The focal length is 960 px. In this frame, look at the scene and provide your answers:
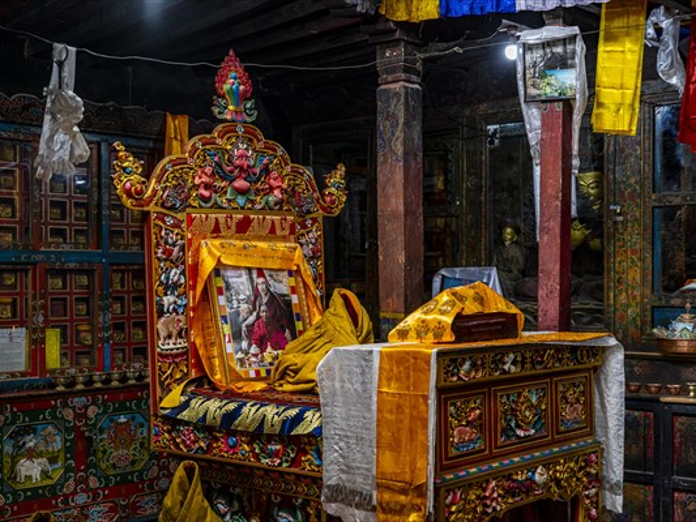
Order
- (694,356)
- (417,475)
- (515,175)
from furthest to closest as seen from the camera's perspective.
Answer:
1. (515,175)
2. (694,356)
3. (417,475)

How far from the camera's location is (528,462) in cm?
442

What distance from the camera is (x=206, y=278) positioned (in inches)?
210

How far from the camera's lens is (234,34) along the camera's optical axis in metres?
7.05

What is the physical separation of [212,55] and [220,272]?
3080 mm

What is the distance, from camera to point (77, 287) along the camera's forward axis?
7.09m

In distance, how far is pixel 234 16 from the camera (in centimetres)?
658

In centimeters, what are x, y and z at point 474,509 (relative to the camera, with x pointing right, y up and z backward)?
(54, -107, -411)

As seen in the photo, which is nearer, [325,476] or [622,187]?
[325,476]

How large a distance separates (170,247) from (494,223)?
3659 millimetres

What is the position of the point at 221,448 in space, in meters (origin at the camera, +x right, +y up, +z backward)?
(-0.65, -0.96, -4.90)

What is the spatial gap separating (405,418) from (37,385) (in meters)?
3.74

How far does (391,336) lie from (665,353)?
3.14 m

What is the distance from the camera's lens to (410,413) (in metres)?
3.93

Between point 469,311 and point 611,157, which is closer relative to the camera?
point 469,311

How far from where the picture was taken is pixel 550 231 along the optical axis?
17.7 feet

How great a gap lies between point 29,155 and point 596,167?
4.33 m

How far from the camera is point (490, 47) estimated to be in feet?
25.2

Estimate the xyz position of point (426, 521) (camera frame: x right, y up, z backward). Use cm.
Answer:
(32, -106, -388)

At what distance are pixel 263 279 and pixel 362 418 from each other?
5.59ft

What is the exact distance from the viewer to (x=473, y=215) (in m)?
8.21

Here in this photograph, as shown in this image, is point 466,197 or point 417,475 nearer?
point 417,475

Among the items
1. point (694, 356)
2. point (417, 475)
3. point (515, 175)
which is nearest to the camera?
point (417, 475)
